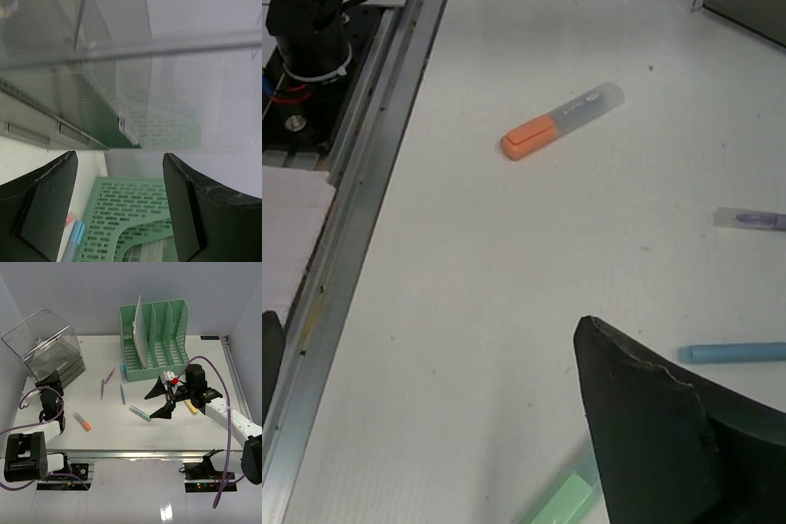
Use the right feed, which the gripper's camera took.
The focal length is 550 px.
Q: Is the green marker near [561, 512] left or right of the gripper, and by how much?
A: 6.7 centimeters right
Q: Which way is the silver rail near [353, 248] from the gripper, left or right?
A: left
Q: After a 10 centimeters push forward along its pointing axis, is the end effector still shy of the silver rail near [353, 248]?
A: yes
